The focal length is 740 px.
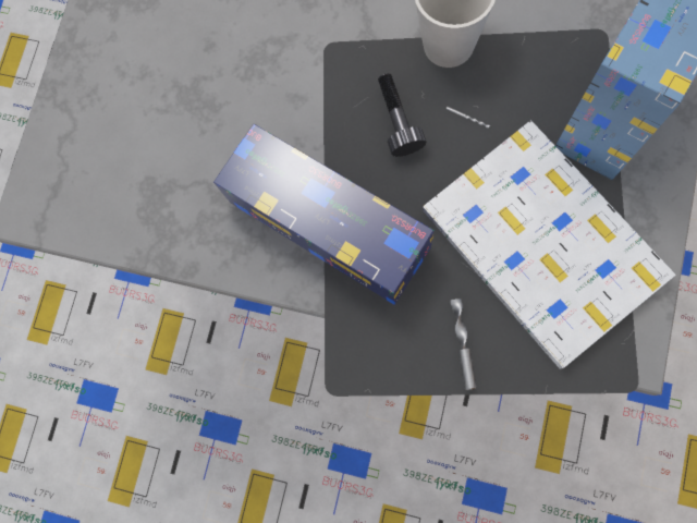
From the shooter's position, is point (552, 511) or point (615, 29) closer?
point (615, 29)

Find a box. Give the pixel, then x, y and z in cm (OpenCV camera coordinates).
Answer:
(643, 80), at (23.0, -14.2, 58.1)

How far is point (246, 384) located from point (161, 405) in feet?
0.664

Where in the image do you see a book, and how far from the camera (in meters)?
[547, 244], 0.739 meters

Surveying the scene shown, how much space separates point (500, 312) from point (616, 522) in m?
1.052

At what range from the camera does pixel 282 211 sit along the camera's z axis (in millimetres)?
706

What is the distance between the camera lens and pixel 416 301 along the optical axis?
29.71 inches

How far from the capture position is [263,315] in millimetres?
1717

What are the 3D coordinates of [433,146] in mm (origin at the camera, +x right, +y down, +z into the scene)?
(91, -122, 786)

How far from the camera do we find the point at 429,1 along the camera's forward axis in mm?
762

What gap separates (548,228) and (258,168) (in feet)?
0.964

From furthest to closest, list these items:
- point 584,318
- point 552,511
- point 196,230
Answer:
point 552,511, point 196,230, point 584,318

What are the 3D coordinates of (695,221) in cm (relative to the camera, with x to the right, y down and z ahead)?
(78.6, -9.0, 168.6)

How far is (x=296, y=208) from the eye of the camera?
706mm

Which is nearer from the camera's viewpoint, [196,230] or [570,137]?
[570,137]

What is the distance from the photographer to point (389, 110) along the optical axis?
0.778 meters

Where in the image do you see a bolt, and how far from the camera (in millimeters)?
(404, 134), 752 millimeters

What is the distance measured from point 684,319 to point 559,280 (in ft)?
3.494

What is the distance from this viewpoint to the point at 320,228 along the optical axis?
2.297ft

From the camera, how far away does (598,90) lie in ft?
2.049
